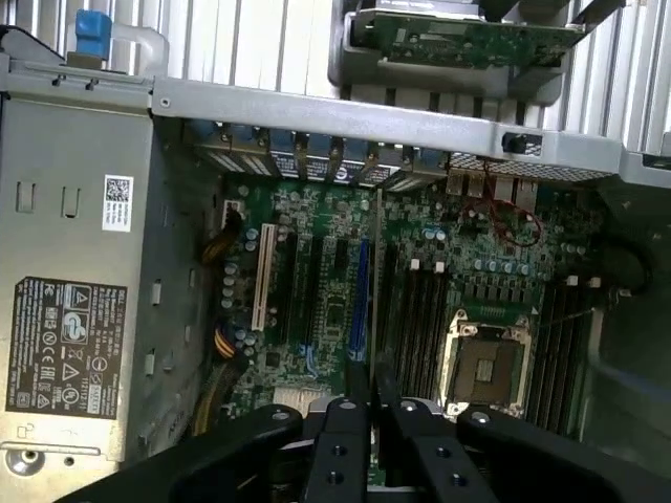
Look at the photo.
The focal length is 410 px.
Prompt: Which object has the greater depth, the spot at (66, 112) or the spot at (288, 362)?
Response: spot at (288, 362)

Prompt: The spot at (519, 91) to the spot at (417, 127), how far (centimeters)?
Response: 22.6

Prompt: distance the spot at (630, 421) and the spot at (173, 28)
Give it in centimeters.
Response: 48.7

